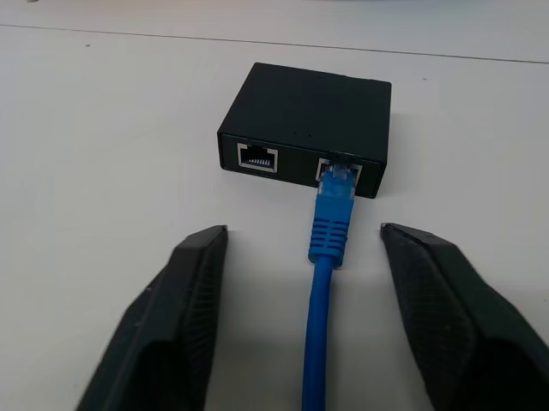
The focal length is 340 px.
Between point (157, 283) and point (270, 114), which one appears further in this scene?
point (270, 114)

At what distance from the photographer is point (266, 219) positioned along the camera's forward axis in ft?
0.393

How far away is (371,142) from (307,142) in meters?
0.021

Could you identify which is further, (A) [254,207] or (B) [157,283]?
(A) [254,207]

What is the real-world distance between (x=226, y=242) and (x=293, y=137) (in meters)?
0.042

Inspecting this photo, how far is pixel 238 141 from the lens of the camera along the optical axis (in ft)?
0.379

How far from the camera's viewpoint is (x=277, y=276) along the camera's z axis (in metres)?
0.105

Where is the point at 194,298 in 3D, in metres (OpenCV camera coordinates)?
(-0.015, 0.018, 0.066)

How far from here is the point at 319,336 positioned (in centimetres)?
8.5

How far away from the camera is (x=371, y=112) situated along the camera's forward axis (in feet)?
0.401

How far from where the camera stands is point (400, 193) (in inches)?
5.01

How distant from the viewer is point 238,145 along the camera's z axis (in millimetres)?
117

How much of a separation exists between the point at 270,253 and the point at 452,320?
0.195 feet

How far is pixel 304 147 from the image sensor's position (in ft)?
0.363

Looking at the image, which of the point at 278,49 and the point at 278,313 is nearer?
the point at 278,313

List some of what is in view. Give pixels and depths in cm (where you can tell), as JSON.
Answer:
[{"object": "small black box", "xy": [309, 128], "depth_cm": 11.6}, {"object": "blue Ethernet cable", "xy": [329, 230]}]

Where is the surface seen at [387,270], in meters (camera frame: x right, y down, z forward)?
(0.037, 0.020, 0.107)
